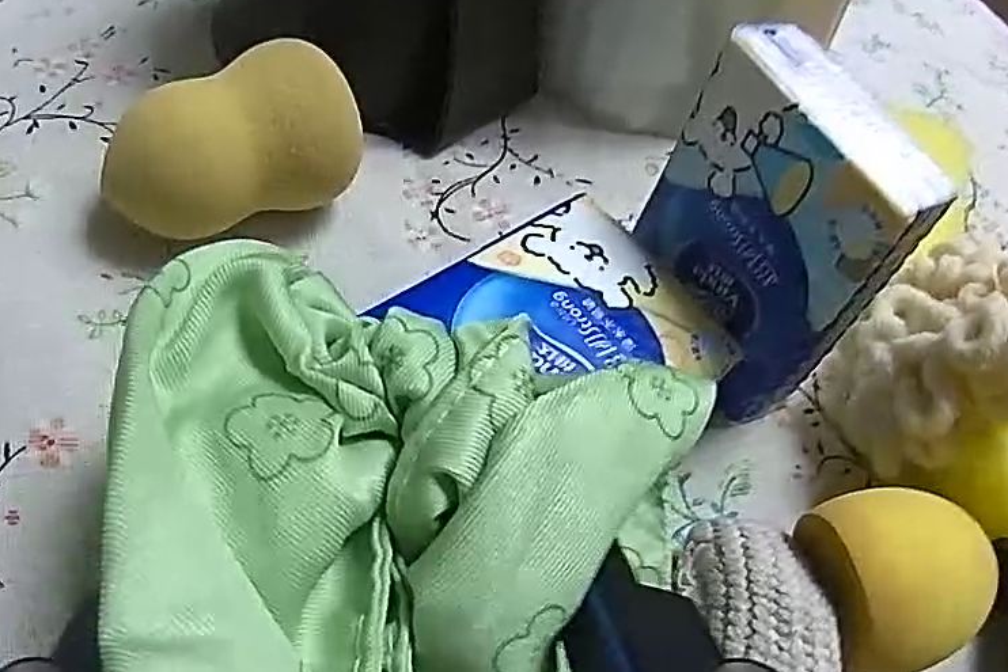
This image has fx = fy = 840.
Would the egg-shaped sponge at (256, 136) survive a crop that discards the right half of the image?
yes
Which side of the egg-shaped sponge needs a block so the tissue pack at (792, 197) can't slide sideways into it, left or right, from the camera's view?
right
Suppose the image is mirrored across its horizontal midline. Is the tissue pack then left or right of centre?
right
